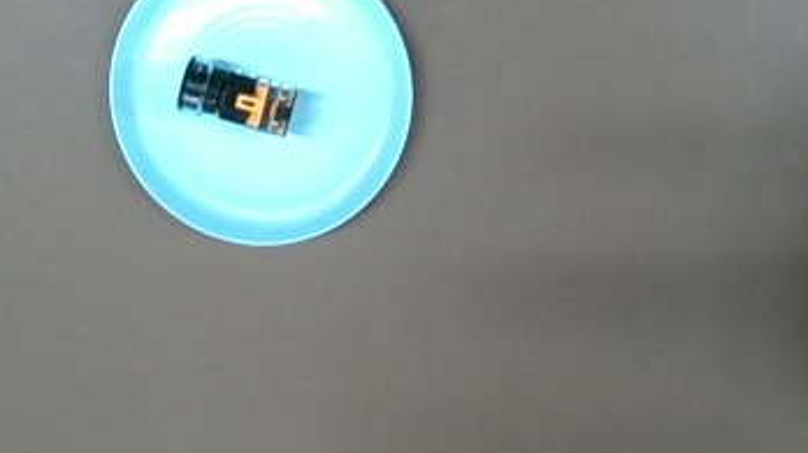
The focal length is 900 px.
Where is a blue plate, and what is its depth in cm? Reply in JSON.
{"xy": [275, 10], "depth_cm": 54.8}
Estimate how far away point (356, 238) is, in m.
0.580
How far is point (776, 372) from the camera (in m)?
0.586
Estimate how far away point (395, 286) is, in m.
0.585
